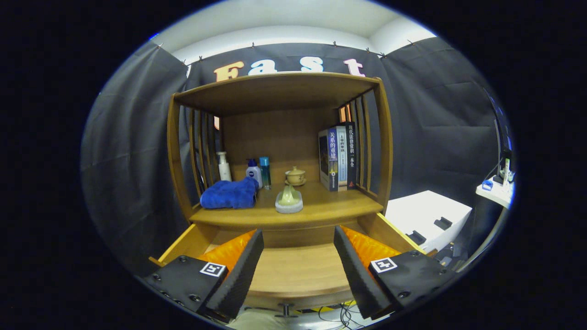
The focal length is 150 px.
(1) Does pixel x=265, y=68 lie beyond 60 cm of the camera?
Solution: Yes
(2) how far away is pixel x=219, y=199 from the camera in this shot
Solution: 38.6 cm from the camera.
(3) Where in the image can you see the pulled-out wooden drawer?
Solution: x=298, y=270
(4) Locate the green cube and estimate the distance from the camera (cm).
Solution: This image doesn't seem to have a green cube in it.
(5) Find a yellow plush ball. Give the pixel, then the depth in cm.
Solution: I can't tell, because I don't see any yellow plush ball.
